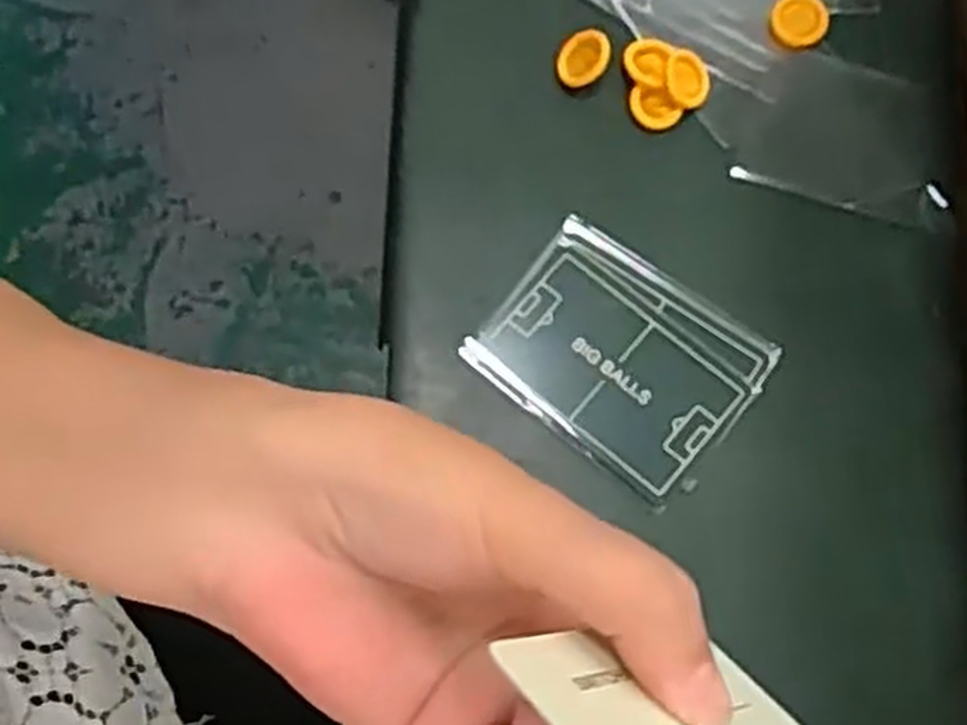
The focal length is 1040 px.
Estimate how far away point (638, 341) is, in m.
0.358
